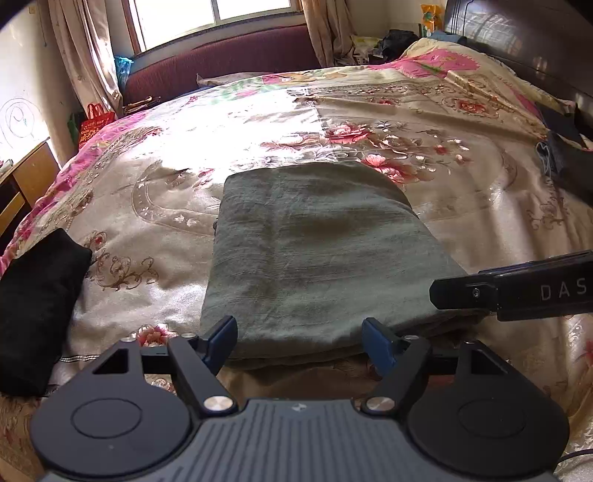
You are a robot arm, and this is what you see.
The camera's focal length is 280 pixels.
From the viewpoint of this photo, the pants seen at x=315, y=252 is 21.5 centimeters away.
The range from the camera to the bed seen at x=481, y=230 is 27.3 centimeters.
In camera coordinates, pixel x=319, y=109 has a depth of 60.3 centimeters.
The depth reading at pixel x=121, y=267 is 30.5 centimeters.
